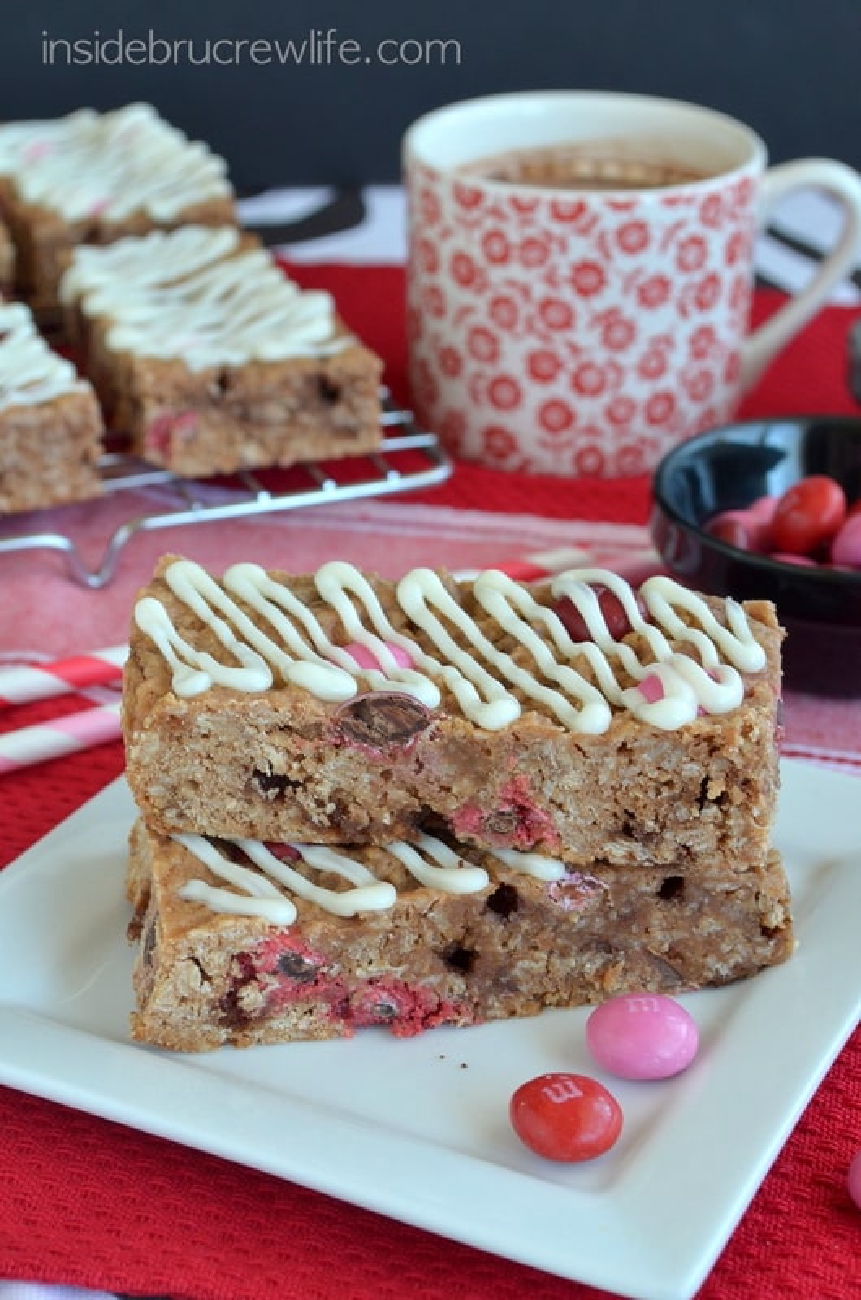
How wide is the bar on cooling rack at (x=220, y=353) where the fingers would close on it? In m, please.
0.046m.
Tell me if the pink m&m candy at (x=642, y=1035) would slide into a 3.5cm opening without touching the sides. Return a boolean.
True
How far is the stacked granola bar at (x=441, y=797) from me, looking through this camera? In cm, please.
38.5cm.
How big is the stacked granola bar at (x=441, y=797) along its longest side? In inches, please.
3.5in.
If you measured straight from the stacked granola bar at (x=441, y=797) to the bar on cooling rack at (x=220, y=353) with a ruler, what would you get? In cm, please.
16.5cm.
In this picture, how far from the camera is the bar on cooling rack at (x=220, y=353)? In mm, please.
526mm.
